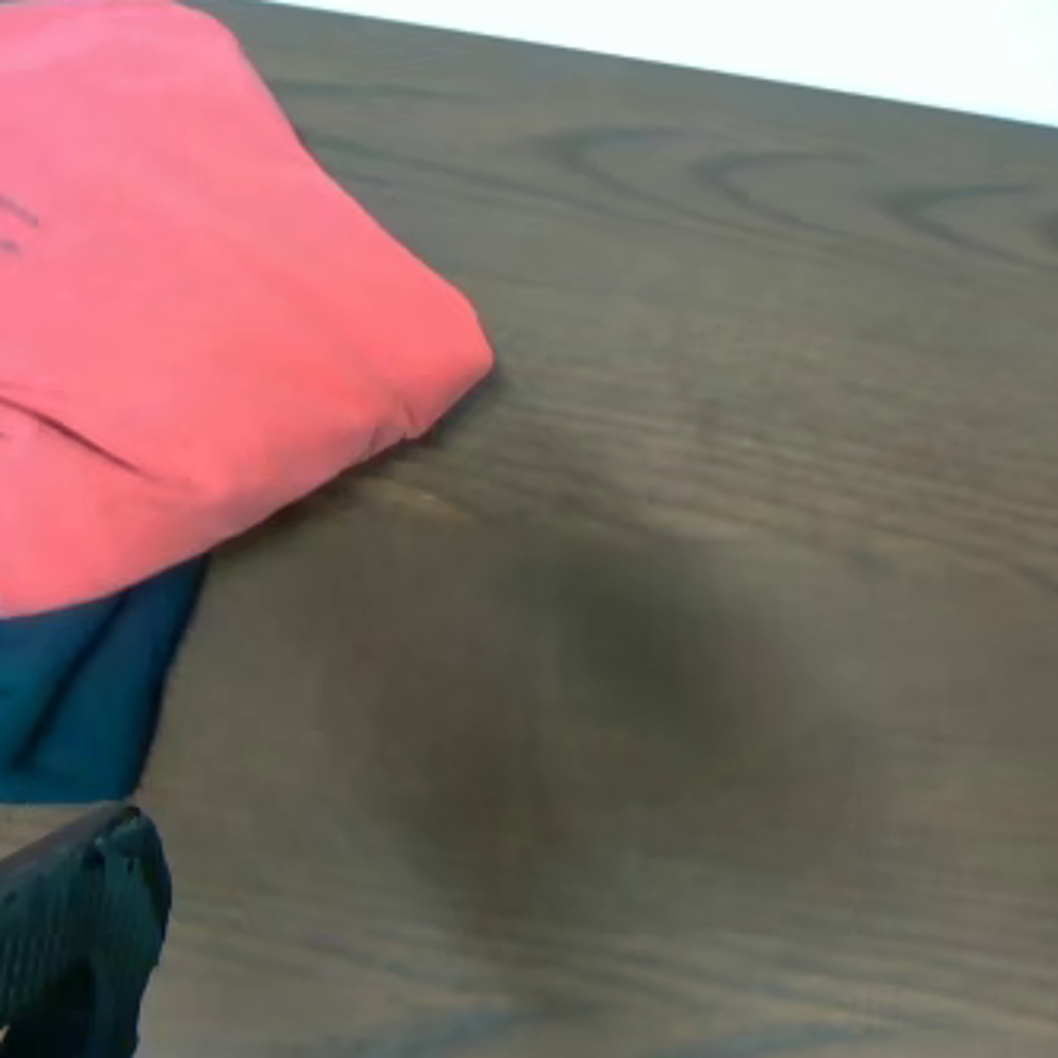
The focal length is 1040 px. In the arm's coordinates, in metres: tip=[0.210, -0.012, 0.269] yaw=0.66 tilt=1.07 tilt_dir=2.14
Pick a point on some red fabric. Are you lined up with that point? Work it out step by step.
Red fabric: pixel (30, 236)
Going straight down, the gripper lands: below the picture
Error right in the picture ≈ -0.187 m
Error up in the picture ≈ 0.242 m
Picture right, in the arm's axes = (cos(yaw), sin(yaw)) = (cos(0.66), sin(0.66)) = (0.790, 0.613)
Picture up, in the arm's axes = (-sin(yaw), cos(yaw)) = (-0.613, 0.790)
Move = error right · picture right + error up · picture up = -0.187 · (0.790, 0.613) + 0.242 · (-0.613, 0.790) = (-0.296, 0.077) m
Target = tip + move = (0.210, -0.012) + (-0.296, 0.077) = (-0.086, 0.065) m
Length of the move = √((-0.296)² + 0.077²) = 0.306 m
Lined up (within 0.02 m)? 0.306 ≥ 0.02, so no
